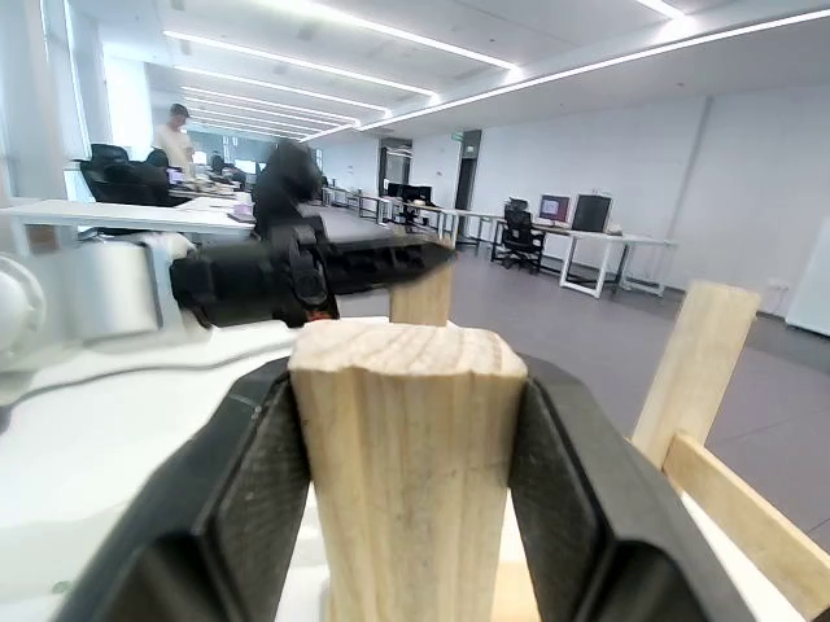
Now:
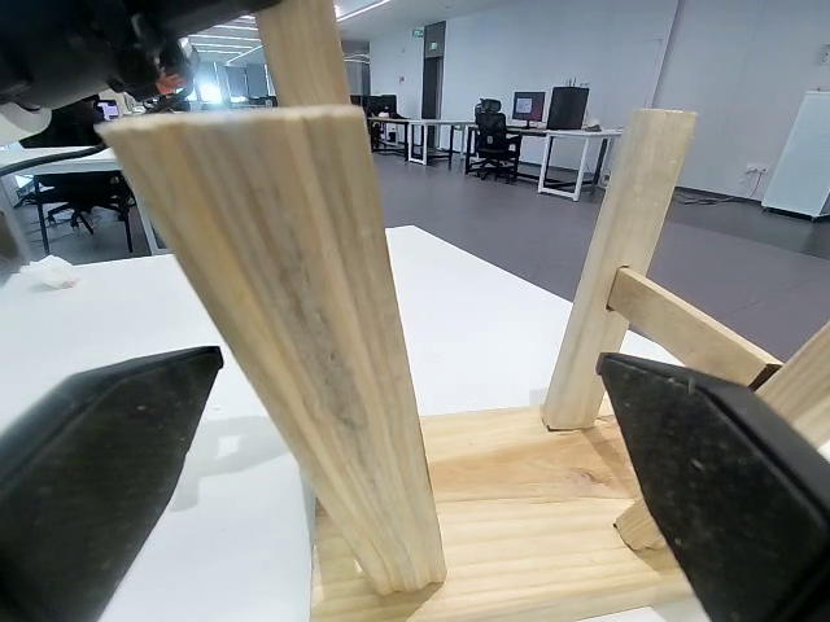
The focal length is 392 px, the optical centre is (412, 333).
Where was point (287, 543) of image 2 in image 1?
out of view
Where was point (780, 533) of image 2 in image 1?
on the gripper
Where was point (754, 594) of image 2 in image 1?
on the gripper
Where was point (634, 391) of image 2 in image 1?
on the gripper
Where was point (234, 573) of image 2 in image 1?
out of view
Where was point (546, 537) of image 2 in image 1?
out of view
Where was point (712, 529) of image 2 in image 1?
on the gripper
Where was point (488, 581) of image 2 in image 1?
out of view
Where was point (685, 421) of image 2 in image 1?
on the gripper
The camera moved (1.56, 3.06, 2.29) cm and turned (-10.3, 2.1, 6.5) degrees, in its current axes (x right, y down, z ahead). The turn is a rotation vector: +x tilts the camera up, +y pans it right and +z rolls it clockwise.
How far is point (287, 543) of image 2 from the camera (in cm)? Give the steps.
Same point in image 1: out of view, so can't triangulate
Depth by eye ≈ 23.5 cm
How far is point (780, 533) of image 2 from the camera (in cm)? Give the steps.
Same point in image 1: it moves with the camera, so can't triangulate
Depth by eye ≈ 5.0 cm
